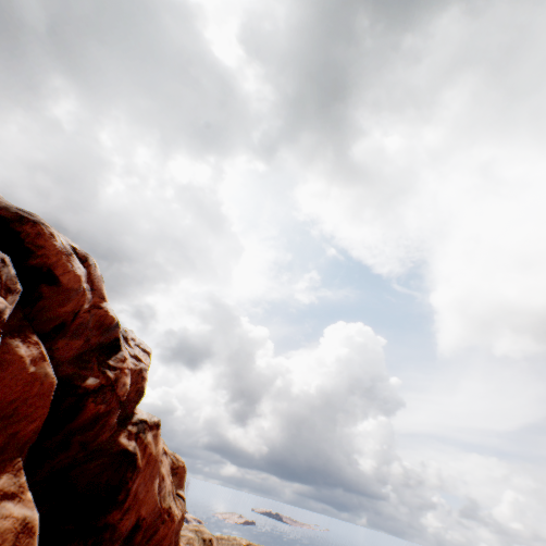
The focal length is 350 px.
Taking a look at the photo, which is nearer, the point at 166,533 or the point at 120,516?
the point at 120,516

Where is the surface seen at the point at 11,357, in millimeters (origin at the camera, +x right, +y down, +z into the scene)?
(-4948, 1667, 6718)

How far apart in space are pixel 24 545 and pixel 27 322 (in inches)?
168

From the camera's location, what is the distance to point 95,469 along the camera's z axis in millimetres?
10517

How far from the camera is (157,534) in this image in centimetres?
1315

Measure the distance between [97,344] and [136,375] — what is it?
2.66 metres

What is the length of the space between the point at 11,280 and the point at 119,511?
901 centimetres

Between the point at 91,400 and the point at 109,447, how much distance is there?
205 centimetres

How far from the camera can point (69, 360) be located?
10.3 meters

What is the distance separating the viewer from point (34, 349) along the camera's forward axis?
7.35 meters

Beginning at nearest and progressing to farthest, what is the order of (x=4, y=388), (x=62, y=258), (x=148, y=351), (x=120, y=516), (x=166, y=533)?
1. (x=4, y=388)
2. (x=62, y=258)
3. (x=120, y=516)
4. (x=166, y=533)
5. (x=148, y=351)

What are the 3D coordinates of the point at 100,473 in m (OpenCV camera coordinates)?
(-5.31, 6.31, 10.51)

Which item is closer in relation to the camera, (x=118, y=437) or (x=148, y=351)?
(x=118, y=437)

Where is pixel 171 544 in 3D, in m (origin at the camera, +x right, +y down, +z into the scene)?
(-4.37, 11.91, 14.31)

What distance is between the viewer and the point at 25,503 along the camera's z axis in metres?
6.76

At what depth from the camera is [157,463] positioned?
42.9 ft

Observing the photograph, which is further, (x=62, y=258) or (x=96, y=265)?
(x=96, y=265)

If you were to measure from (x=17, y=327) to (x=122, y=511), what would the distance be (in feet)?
26.5

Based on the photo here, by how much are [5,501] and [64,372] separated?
3.92 meters

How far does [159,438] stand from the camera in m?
13.9

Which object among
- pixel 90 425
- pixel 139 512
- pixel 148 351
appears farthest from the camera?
pixel 148 351

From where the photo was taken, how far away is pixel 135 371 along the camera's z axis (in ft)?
44.5

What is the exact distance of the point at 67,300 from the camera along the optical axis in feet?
29.8
